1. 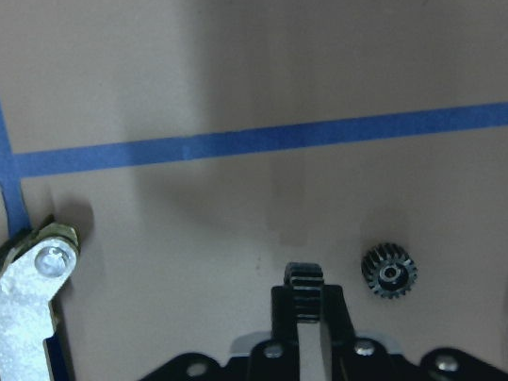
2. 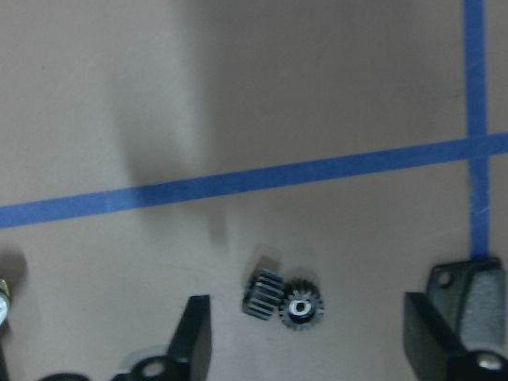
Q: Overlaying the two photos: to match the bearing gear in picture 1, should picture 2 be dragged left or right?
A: right
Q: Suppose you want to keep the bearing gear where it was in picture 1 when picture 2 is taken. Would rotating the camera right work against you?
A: yes
